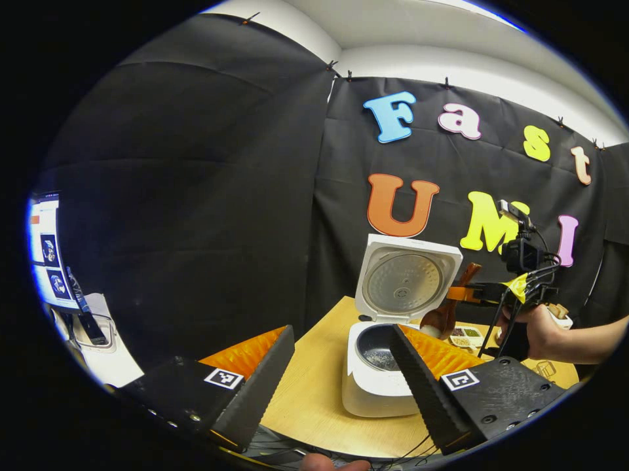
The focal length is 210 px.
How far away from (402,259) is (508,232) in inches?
26.87

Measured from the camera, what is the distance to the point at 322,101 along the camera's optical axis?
0.823m

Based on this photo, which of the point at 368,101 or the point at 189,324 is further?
the point at 368,101

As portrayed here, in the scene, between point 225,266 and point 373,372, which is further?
point 225,266

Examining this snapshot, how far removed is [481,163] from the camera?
25.52 inches

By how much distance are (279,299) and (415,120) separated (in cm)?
113.1

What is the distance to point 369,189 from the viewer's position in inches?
34.74

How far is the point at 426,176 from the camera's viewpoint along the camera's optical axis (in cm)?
77.3

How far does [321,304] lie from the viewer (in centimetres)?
99.5

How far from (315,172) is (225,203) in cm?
44.1

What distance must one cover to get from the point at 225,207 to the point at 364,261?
0.498m

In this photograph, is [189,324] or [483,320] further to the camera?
[483,320]

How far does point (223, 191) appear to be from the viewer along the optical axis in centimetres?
63.6

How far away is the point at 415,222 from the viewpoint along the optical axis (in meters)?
0.807

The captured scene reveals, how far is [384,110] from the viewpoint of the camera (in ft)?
2.647

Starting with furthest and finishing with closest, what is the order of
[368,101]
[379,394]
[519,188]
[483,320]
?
1. [368,101]
2. [483,320]
3. [519,188]
4. [379,394]

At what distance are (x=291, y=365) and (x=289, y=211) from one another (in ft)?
2.091

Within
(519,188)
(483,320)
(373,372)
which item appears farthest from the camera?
(483,320)

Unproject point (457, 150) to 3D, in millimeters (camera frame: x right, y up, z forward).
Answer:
(609, 441, 696)

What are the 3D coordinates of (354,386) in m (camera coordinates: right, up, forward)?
(0.047, -0.260, 0.235)

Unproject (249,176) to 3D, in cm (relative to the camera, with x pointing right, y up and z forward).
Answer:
(-23.6, 23.4, 68.9)

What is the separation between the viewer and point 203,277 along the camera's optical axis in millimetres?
633

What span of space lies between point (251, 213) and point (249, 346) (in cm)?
67.0
